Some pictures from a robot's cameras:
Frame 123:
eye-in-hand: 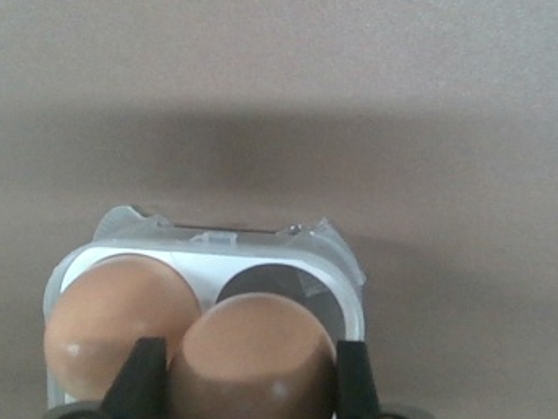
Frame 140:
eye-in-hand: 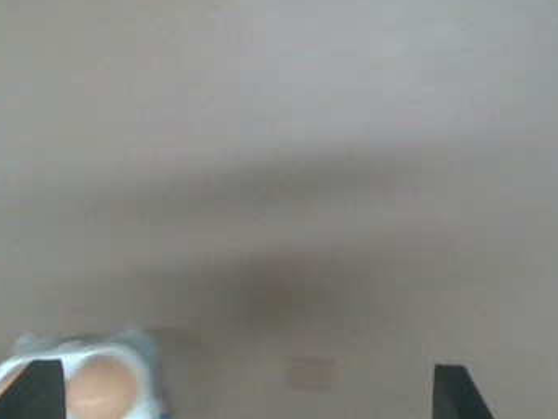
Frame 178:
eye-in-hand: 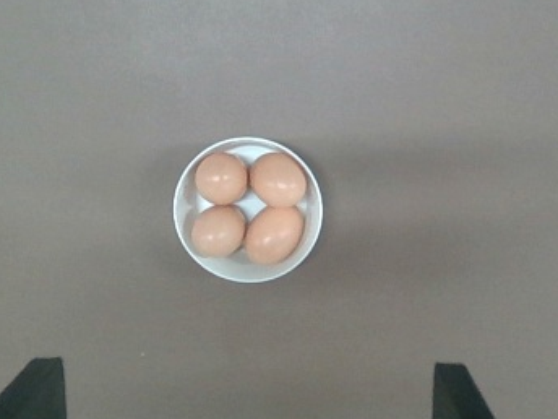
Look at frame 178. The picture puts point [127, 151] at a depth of 54.1 cm.
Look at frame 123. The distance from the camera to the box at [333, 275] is 19.4 cm.
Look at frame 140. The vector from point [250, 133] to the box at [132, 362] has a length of 16.4 cm.
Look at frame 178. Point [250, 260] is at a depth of 52.8 cm.
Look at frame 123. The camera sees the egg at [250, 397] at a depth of 14.4 cm.
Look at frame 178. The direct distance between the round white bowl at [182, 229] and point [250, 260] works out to 6.2 cm.
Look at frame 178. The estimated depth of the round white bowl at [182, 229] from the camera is 51.1 cm.
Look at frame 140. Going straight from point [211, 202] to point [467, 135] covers 17.0 cm.
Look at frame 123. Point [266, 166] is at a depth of 22.2 cm.
